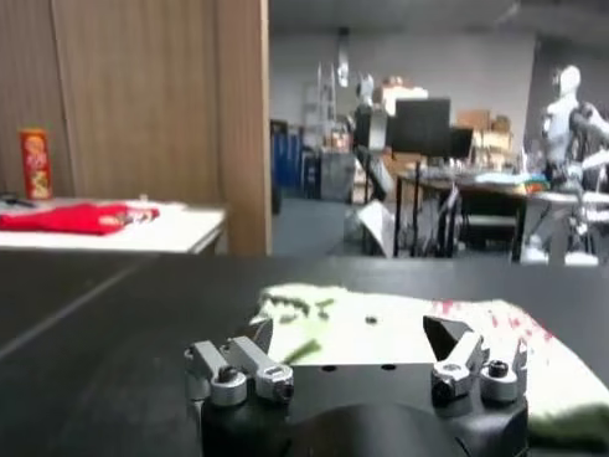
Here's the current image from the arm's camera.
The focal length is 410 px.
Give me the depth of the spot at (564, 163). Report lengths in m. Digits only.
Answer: 2.56
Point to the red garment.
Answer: (67, 216)
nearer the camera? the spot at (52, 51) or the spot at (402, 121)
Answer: spot at (52, 51)
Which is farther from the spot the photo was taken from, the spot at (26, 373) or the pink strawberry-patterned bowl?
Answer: no pink strawberry-patterned bowl visible
